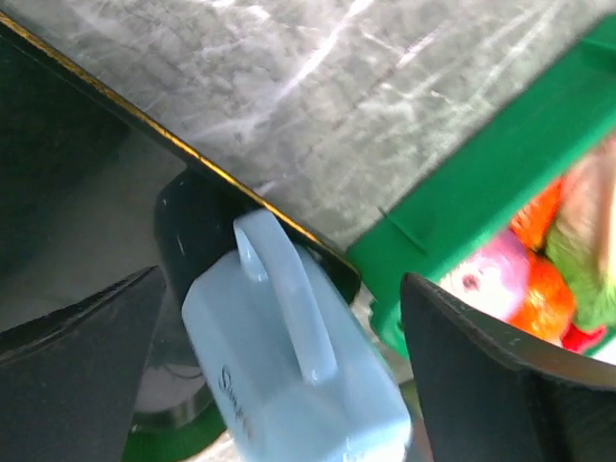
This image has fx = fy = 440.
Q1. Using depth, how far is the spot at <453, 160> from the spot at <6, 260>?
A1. 237 millimetres

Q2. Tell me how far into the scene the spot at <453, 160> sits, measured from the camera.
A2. 268 millimetres

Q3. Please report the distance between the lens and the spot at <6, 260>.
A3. 174 millimetres

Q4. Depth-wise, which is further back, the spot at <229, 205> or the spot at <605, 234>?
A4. The spot at <605, 234>

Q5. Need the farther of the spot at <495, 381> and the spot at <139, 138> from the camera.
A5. The spot at <139, 138>

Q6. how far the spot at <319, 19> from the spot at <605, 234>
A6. 220 millimetres

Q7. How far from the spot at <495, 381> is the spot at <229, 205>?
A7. 156 millimetres

